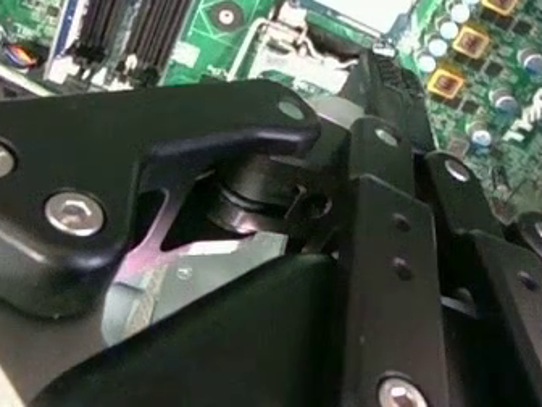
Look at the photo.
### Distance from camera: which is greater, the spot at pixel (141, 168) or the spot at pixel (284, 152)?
The spot at pixel (284, 152)

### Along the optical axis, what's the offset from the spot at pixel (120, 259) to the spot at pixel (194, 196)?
Roughly 39 millimeters

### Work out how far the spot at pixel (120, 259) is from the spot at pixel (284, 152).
Roughly 44 millimeters

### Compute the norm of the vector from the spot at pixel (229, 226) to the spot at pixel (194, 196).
Roughly 8 millimeters

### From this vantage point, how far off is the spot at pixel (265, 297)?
Roughly 79 millimeters

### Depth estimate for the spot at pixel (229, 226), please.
Roughly 113 millimeters

